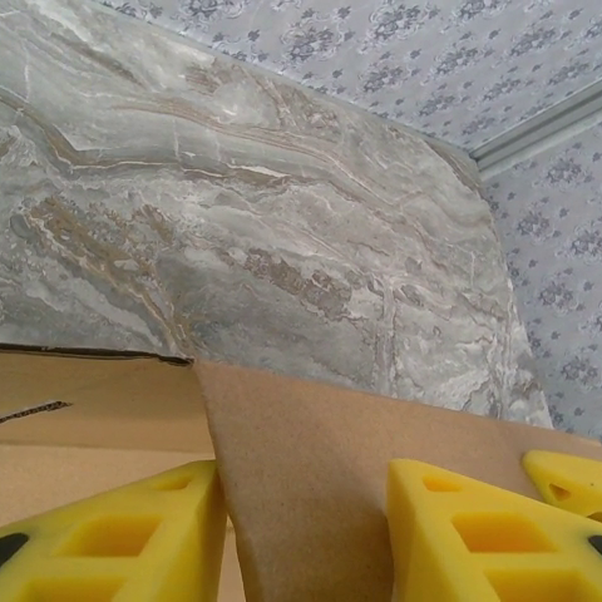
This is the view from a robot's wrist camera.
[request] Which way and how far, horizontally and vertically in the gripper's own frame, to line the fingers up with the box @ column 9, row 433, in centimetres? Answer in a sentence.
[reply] It's 15.2 centimeters left and 9.8 centimeters down.
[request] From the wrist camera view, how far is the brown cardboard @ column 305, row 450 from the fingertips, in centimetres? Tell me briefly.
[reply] About 0.7 centimeters.
